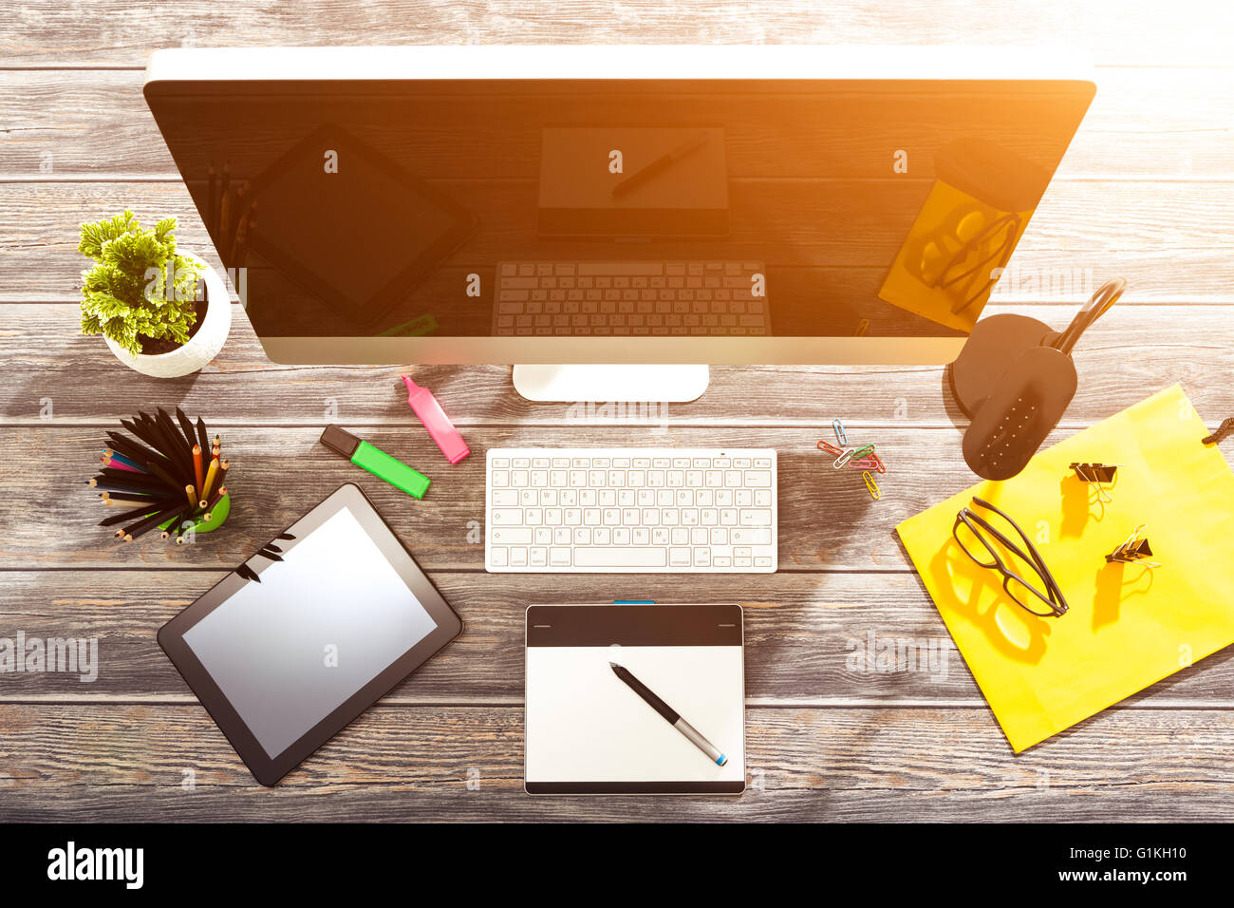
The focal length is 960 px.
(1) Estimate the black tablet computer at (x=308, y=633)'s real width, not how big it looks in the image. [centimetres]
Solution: approximately 18.4 cm
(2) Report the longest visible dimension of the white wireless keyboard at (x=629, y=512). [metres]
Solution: approximately 0.285 m
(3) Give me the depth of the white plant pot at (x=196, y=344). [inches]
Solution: approximately 35.8 in
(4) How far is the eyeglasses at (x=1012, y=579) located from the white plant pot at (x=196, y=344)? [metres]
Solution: approximately 0.815 m
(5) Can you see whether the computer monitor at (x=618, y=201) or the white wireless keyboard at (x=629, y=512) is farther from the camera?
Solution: the white wireless keyboard
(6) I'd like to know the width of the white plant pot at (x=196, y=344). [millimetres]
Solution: approximately 111 mm
